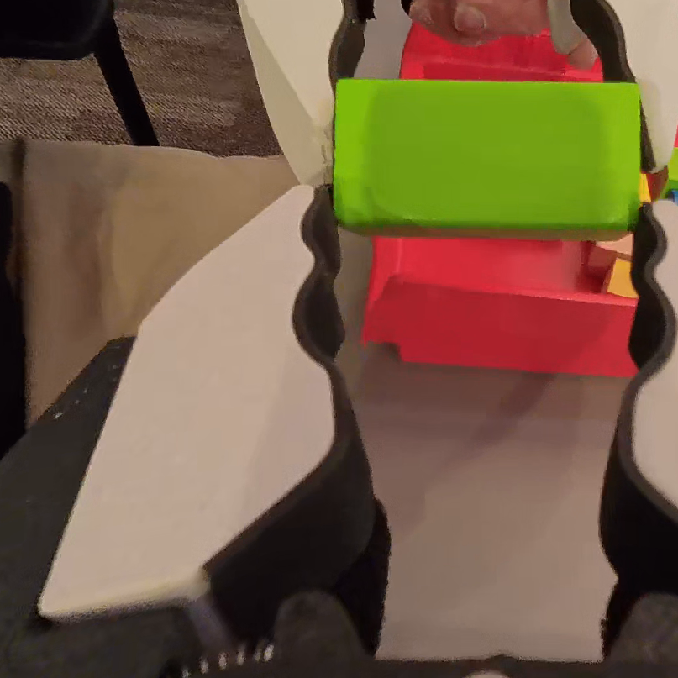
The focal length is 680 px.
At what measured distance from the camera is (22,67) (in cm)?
148.5

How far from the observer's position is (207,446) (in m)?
0.081

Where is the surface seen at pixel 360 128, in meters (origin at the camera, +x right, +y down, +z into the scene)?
(0.006, -0.043, 0.133)

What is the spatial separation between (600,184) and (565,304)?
0.160 metres

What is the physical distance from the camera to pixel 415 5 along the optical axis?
22.3 cm

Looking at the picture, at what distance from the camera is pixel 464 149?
0.420ft

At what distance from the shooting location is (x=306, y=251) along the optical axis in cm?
10.9

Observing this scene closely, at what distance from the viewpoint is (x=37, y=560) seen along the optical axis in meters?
0.074

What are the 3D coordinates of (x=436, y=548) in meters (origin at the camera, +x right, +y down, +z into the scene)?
(0.051, 0.094, 0.329)

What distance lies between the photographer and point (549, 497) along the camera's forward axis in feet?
1.091

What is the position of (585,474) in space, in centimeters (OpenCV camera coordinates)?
(12.9, 6.6, 33.5)

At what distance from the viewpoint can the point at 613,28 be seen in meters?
0.129

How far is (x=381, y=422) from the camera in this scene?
0.359m
